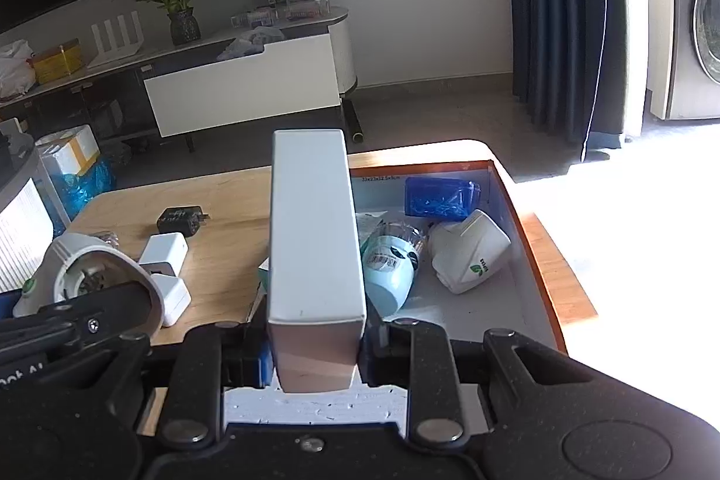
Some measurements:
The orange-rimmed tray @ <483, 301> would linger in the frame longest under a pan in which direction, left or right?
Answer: right
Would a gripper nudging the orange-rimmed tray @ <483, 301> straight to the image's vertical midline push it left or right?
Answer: left
